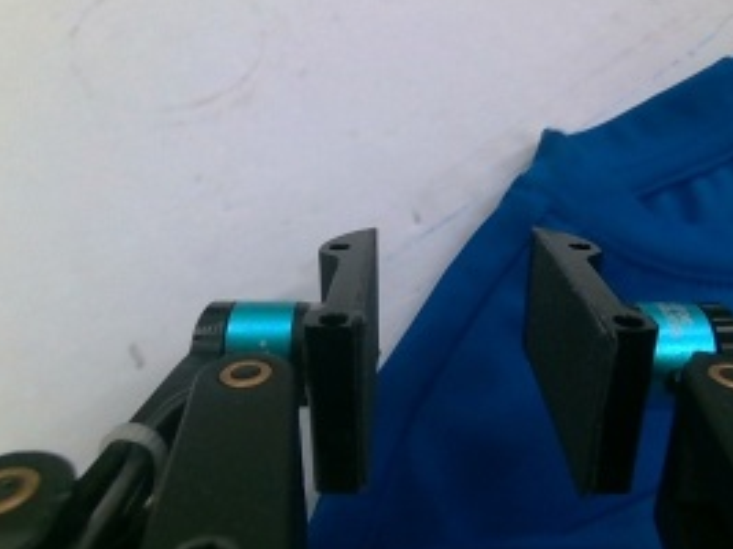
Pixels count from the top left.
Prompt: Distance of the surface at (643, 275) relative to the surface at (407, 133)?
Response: 6.5cm

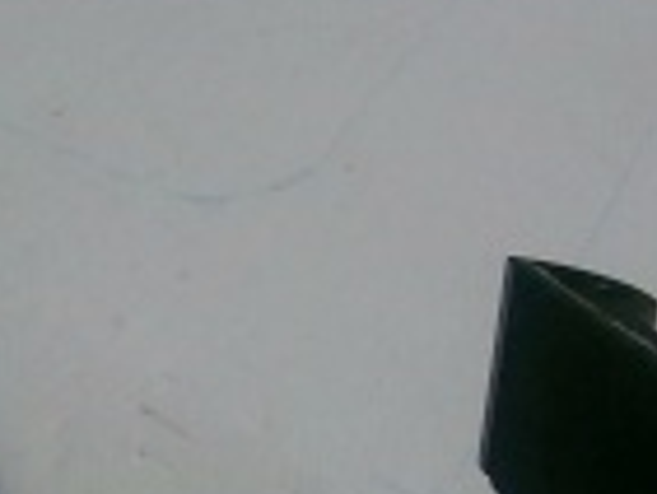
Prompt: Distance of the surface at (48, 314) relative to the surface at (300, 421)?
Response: 6.6cm

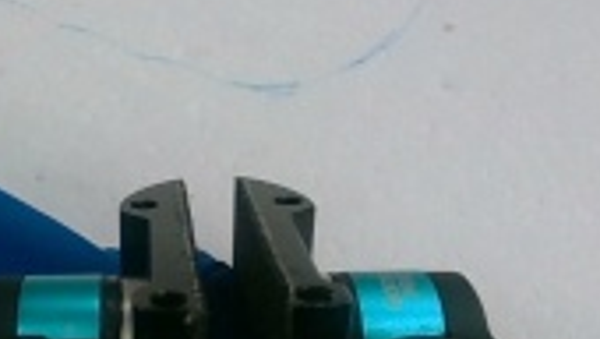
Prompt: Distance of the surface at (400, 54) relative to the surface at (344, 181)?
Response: 3.5cm

